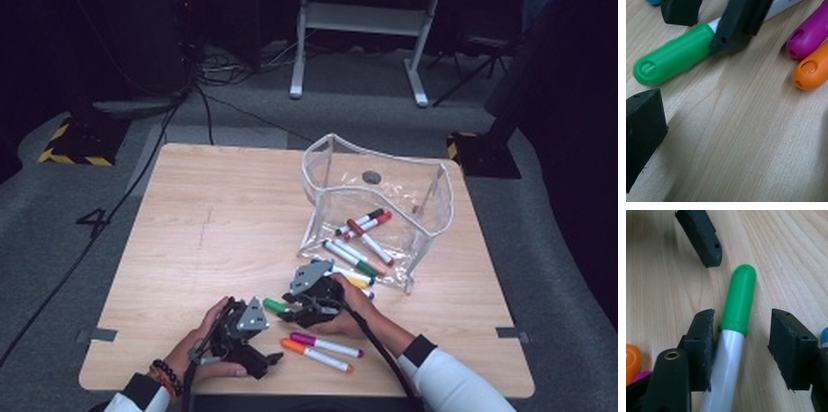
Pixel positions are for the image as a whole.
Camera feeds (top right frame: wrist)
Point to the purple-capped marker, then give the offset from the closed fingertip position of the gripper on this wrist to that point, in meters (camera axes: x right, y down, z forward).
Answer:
(816,27), offset (0.032, -0.043, -0.013)

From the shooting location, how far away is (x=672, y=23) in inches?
4.34

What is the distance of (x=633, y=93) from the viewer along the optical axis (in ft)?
0.351

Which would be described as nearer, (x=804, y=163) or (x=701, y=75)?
(x=804, y=163)

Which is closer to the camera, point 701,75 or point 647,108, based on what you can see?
point 647,108

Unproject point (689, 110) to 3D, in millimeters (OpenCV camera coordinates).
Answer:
(-20, 5, 101)

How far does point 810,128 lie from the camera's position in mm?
93

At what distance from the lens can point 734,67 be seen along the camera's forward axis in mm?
110

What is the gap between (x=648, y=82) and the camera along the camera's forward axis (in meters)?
0.096

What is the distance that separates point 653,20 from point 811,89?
0.111 metres

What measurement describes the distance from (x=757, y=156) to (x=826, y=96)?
0.171ft

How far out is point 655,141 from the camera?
79 millimetres

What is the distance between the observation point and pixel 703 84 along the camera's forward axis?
10.7 centimetres

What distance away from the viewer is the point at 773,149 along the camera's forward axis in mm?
91

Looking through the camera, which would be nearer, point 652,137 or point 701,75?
point 652,137

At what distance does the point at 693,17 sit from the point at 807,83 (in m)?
0.081

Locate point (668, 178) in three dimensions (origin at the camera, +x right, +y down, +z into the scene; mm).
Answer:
(-28, 37, 89)

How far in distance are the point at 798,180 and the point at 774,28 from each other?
9.3cm
